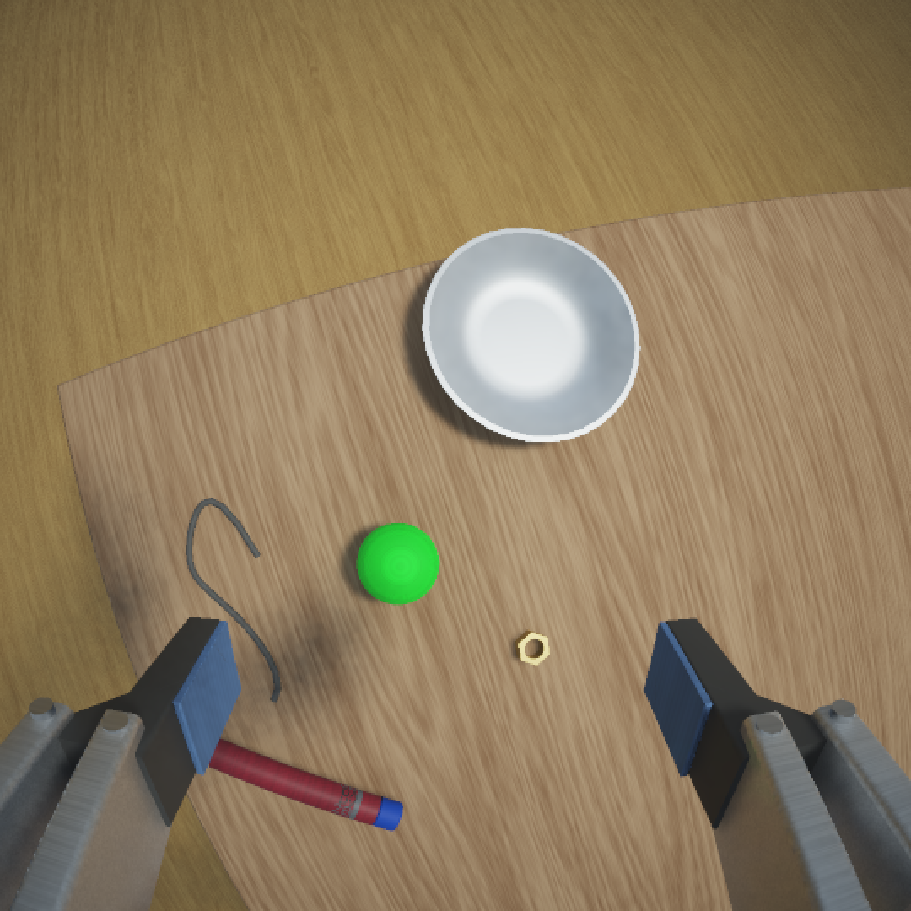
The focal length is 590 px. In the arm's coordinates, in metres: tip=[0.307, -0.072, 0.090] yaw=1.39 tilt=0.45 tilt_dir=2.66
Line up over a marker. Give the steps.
Marker: at (306, 787)
Where the gripper would land: (395, 587)
Offset right in the picture: about -0.045 m
Offset up in the picture: about -0.110 m
Picture right, in the arm's axes = (cos(yaw), sin(yaw)) = (cos(1.39), sin(1.39)) = (0.180, 0.984)
Picture up, in the arm's axes = (-sin(yaw), cos(yaw)) = (-0.984, 0.180)
Move = offset right * picture right + offset up * picture up = -0.045 * (0.180, 0.984) + (-0.110) * (-0.984, 0.180) = (0.100, -0.064) m
Goal = tip + move = (0.307, -0.072) + (0.100, -0.064) = (0.407, -0.136) m
Distance to move = sqrt(0.100^2 + (-0.064)^2) = 0.119 m
Lined up to begin with (within 0.02 m)? 0.119 >= 0.02, so no
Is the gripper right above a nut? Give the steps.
Nut: at (539, 653)
Where the gripper would land: (395, 587)
Offset right in the picture: about 0.079 m
Offset up in the picture: about -0.042 m
Picture right, in the arm's axes = (cos(yaw), sin(yaw)) = (cos(1.39), sin(1.39)) = (0.180, 0.984)
Picture up, in the arm's axes = (-sin(yaw), cos(yaw)) = (-0.984, 0.180)
Move = offset right * picture right + offset up * picture up = 0.079 * (0.180, 0.984) + (-0.042) * (-0.984, 0.180) = (0.056, 0.070) m
Goal = tip + move = (0.307, -0.072) + (0.056, 0.070) = (0.363, -0.002) m
Distance to move = sqrt(0.056^2 + 0.070^2) = 0.090 m
Lined up (within 0.02 m)? 0.090 >= 0.02, so no
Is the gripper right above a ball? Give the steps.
Ball: at (397, 564)
Where the gripper would land: (395, 587)
Offset right in the picture: about 0.001 m
Offset up in the picture: about 0.010 m
Picture right, in the arm's axes = (cos(yaw), sin(yaw)) = (cos(1.39), sin(1.39)) = (0.180, 0.984)
Picture up, in the arm's axes = (-sin(yaw), cos(yaw)) = (-0.984, 0.180)
Move = offset right * picture right + offset up * picture up = 0.001 * (0.180, 0.984) + 0.010 * (-0.984, 0.180) = (-0.010, 0.003) m
Goal = tip + move = (0.307, -0.072) + (-0.010, 0.003) = (0.297, -0.069) m
Distance to move = sqrt((-0.010)^2 + 0.003^2) = 0.010 m
Lined up (within 0.02 m)? 0.010 < 0.02, so yes
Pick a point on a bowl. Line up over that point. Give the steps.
Bowl: at (532, 334)
Where the gripper would land: (395, 587)
Offset right in the picture: about 0.076 m
Offset up in the picture: about 0.134 m
Picture right, in the arm's axes = (cos(yaw), sin(yaw)) = (cos(1.39), sin(1.39)) = (0.180, 0.984)
Picture up, in the arm's axes = (-sin(yaw), cos(yaw)) = (-0.984, 0.180)
Move = offset right * picture right + offset up * picture up = 0.076 * (0.180, 0.984) + 0.134 * (-0.984, 0.180) = (-0.118, 0.099) m
Goal = tip + move = (0.307, -0.072) + (-0.118, 0.099) = (0.189, 0.027) m
Distance to move = sqrt((-0.118)^2 + 0.099^2) = 0.154 m
Lined up to begin with (within 0.02 m)? 0.154 >= 0.02, so no
